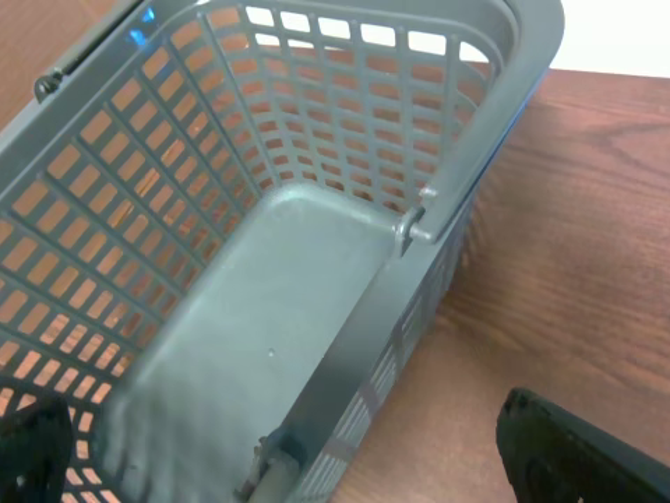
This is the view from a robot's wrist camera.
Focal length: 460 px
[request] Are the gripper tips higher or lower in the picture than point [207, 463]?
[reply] higher
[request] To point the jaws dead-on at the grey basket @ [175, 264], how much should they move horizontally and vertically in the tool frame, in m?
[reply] left by 0.110, then down by 0.143
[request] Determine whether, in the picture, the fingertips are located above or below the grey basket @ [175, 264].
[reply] below
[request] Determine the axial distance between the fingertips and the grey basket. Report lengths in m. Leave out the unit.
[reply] 0.340
